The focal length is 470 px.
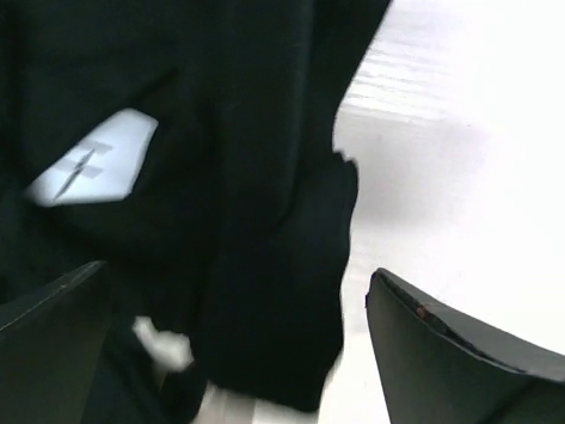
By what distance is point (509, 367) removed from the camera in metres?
0.074

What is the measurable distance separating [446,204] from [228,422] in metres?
0.147

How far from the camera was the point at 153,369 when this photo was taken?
218 millimetres

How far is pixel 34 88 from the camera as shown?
170mm

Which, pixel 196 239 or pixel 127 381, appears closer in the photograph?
pixel 196 239

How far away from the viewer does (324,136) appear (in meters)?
0.175

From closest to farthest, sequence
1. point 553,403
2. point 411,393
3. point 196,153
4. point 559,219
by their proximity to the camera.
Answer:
1. point 553,403
2. point 411,393
3. point 196,153
4. point 559,219

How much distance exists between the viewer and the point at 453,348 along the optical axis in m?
0.086

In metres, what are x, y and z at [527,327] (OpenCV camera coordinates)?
(0.107, 0.051, 0.211)

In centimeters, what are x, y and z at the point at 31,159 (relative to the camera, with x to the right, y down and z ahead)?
(-9.6, -2.0, 17.4)

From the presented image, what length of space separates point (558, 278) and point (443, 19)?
0.118 metres

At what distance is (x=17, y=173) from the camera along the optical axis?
17.5 cm

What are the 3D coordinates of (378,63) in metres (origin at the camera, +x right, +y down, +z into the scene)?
(0.036, -0.056, 0.182)

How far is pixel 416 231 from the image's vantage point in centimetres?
20.0

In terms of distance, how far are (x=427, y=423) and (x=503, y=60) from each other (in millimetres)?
140

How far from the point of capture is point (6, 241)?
17.7cm

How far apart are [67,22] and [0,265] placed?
98 mm

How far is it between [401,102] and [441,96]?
0.049ft

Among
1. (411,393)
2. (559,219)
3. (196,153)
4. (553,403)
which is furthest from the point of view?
(559,219)

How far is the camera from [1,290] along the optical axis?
184 millimetres

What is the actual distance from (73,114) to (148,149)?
0.104 feet

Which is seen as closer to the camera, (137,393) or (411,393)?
(411,393)

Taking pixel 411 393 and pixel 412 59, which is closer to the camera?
pixel 411 393
